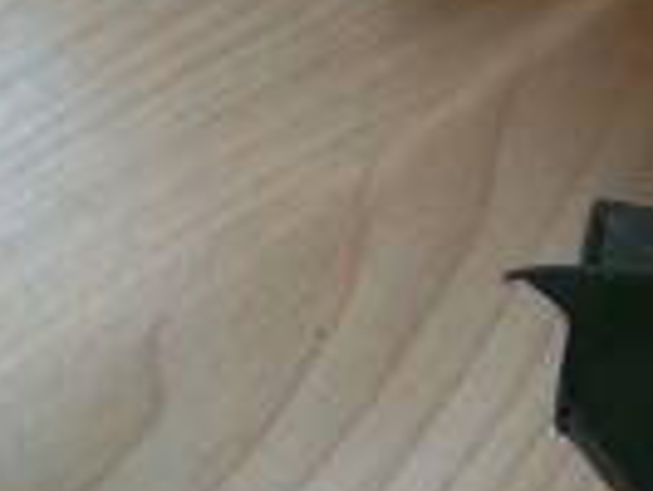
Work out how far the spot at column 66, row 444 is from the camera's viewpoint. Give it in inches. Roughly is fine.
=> About 7 in from the camera.
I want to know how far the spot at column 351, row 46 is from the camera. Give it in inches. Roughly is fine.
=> Depth: 9 in.
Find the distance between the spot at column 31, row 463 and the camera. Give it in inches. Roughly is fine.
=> Maybe 6 in.
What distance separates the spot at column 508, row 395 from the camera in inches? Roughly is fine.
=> The spot at column 508, row 395 sits about 8 in away.
